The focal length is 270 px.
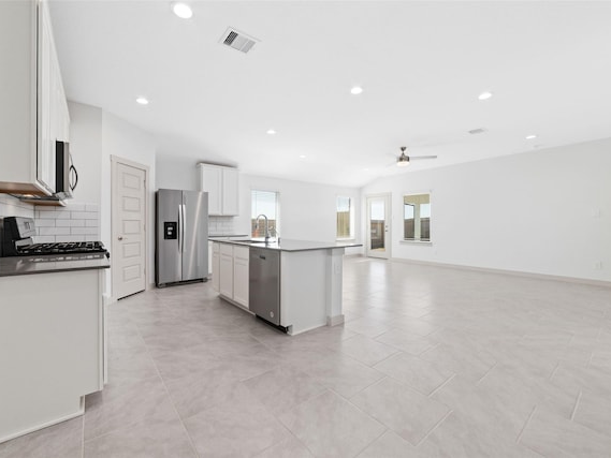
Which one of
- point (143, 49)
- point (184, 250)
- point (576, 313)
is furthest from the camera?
point (184, 250)

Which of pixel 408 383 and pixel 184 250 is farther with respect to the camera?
pixel 184 250

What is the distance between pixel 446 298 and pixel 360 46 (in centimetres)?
366

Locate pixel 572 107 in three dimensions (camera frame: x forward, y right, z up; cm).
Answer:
(387, 369, 168)

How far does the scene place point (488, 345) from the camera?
2.60 m

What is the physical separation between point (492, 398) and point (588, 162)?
5.96m

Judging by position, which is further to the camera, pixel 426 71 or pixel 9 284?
pixel 426 71

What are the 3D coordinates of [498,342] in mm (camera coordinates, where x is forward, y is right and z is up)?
(2675, 1852, -1096)

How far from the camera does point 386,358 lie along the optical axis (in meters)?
2.33

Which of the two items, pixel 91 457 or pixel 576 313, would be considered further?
pixel 576 313

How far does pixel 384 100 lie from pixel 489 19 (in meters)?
1.45

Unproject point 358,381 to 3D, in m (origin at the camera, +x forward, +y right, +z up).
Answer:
(1.99, 0.38, -1.10)

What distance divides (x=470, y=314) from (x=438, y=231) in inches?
172

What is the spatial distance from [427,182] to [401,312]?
5.27m

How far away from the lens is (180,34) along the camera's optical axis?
2.29 metres

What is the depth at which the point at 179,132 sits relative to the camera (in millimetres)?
4580

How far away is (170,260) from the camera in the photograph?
15.6 feet

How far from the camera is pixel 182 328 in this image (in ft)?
9.66

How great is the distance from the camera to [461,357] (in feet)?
7.76

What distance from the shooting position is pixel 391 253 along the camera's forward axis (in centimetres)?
857

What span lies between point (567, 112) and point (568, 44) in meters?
2.06

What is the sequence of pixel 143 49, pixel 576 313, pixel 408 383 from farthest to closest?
pixel 576 313, pixel 143 49, pixel 408 383

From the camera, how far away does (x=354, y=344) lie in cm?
260
